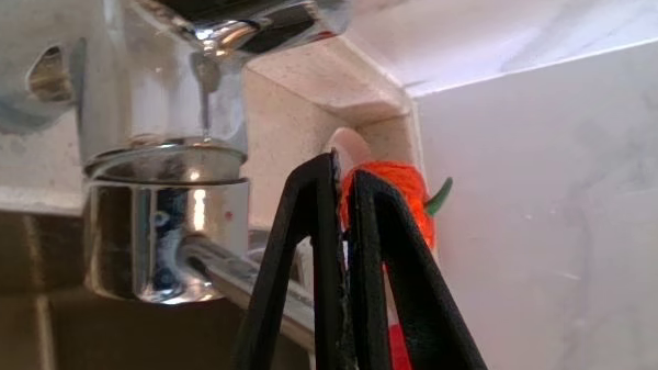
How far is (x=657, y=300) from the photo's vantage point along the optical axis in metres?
0.501

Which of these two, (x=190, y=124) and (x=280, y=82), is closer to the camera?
(x=190, y=124)

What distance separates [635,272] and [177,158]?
40.9 centimetres

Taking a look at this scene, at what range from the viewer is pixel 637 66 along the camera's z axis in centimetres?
53.1

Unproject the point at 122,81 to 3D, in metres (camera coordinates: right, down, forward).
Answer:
(-0.058, -0.029, 0.196)

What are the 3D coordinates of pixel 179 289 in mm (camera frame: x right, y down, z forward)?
(-41, 29, 194)

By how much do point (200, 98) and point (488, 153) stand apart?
0.396 metres

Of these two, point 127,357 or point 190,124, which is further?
point 127,357

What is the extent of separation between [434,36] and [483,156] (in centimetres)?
13.0

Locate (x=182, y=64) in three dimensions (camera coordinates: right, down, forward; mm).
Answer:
(-42, -34, 200)

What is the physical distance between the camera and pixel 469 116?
0.574 metres

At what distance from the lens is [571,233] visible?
1.740ft

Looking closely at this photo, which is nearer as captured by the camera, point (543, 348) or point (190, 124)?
point (190, 124)

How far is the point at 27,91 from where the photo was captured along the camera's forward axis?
0.726 feet

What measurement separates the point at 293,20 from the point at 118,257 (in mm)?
82

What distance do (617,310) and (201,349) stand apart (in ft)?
0.953

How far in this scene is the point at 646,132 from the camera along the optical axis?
20.54 inches

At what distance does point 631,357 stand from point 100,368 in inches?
14.79

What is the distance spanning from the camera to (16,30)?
21.3cm

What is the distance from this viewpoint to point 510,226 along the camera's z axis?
54.8 cm

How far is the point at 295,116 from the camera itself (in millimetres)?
480
